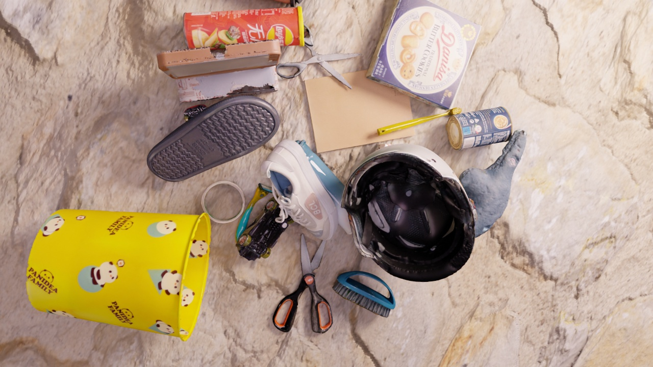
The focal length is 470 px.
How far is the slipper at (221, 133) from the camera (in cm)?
85.8
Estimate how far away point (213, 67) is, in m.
0.746
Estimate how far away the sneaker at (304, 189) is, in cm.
88.6
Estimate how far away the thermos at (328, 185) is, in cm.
94.5
